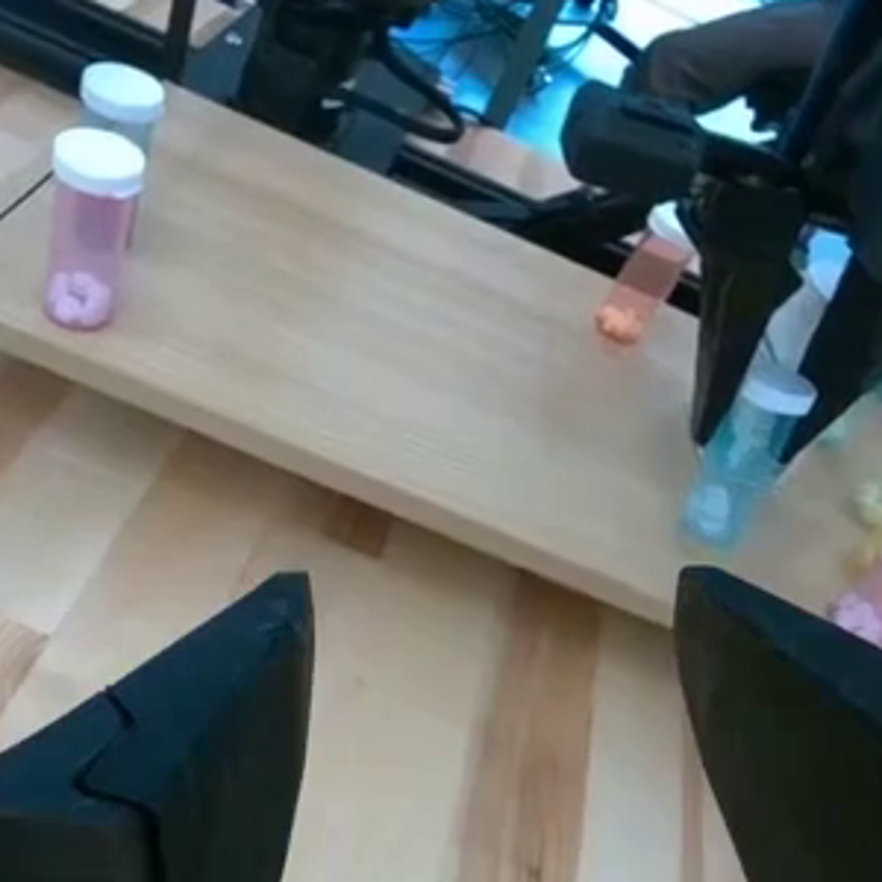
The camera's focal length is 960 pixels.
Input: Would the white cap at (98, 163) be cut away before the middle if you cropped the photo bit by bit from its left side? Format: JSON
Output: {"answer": "yes"}
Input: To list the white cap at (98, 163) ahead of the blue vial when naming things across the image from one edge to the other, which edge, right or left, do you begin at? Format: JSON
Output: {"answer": "left"}
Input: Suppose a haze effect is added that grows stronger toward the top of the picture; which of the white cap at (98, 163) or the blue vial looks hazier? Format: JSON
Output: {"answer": "the white cap"}
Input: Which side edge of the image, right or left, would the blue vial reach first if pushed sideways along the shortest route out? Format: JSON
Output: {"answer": "right"}
